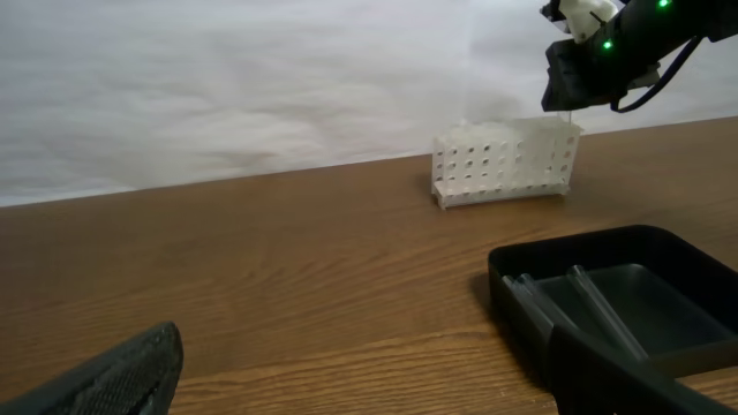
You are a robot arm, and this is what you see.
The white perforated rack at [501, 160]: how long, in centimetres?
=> 18.9 cm.
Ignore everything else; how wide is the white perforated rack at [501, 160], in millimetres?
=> 99 mm.
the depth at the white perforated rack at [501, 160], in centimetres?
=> 47.5 cm.
